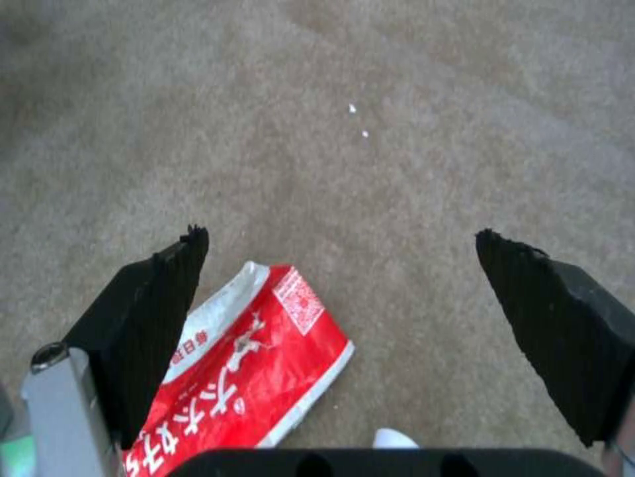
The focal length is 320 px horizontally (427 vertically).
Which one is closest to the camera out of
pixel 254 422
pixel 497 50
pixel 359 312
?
pixel 254 422

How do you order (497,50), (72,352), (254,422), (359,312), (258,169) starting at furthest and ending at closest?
1. (497,50)
2. (258,169)
3. (359,312)
4. (254,422)
5. (72,352)

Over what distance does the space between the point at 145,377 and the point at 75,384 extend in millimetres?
21

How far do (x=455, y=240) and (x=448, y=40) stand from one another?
0.256 metres

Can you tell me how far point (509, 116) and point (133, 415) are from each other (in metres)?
0.440

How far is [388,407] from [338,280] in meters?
0.088

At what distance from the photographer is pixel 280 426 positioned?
221 mm

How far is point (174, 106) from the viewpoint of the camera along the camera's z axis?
14.58 inches

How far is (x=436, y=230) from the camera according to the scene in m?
0.312

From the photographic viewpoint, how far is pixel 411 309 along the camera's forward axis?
277 mm

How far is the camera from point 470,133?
37.2 cm

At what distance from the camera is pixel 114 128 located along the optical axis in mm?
351

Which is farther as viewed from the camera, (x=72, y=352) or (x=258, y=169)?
(x=258, y=169)

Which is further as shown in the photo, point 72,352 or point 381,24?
point 381,24

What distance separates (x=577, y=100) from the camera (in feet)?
1.330

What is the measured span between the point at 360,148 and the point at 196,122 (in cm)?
18.5

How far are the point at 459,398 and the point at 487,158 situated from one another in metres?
0.208

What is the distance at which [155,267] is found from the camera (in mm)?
89

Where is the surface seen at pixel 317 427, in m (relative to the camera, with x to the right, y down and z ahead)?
(-0.001, 0.102, 0.234)

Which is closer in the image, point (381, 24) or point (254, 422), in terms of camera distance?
point (254, 422)

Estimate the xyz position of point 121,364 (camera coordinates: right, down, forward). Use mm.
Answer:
(-44, 21, 71)

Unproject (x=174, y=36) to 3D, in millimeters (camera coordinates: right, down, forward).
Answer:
(-192, -205, 427)

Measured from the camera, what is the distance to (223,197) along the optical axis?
1.045 feet
